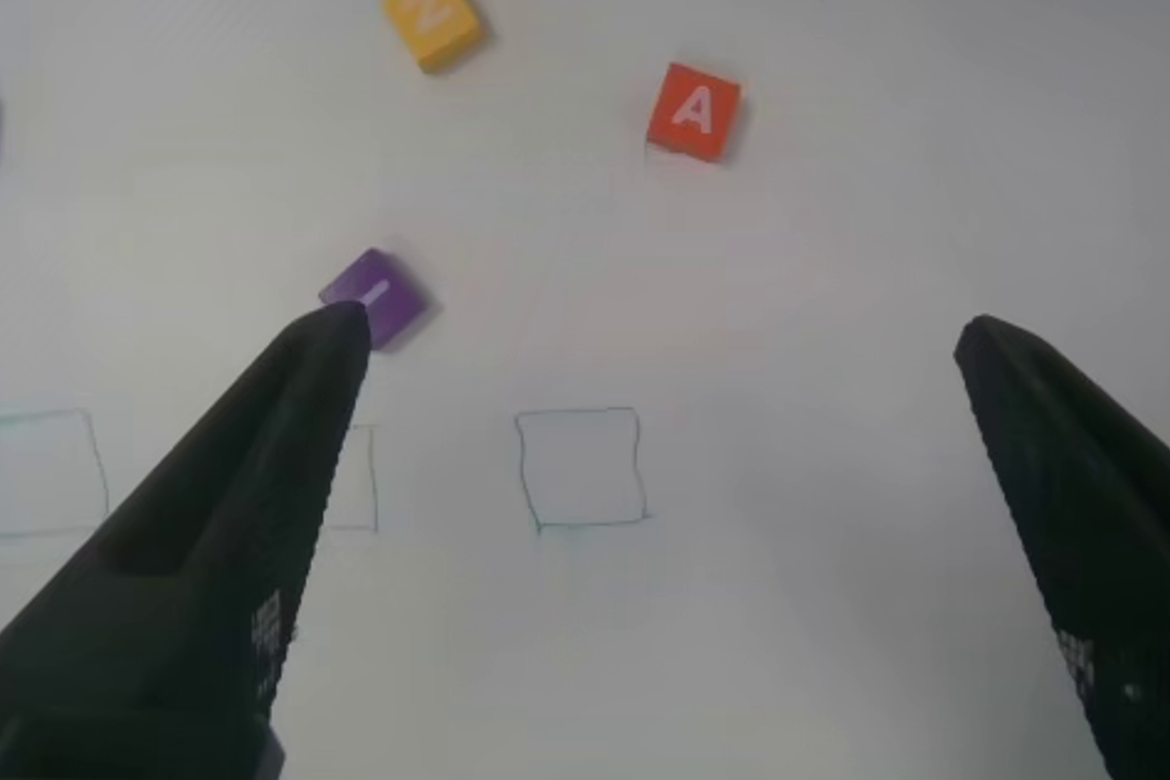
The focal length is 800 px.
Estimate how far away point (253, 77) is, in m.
0.330
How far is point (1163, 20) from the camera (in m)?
0.336
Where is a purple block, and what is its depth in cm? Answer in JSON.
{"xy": [373, 282], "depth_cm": 31.5}
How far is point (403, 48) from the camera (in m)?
0.331
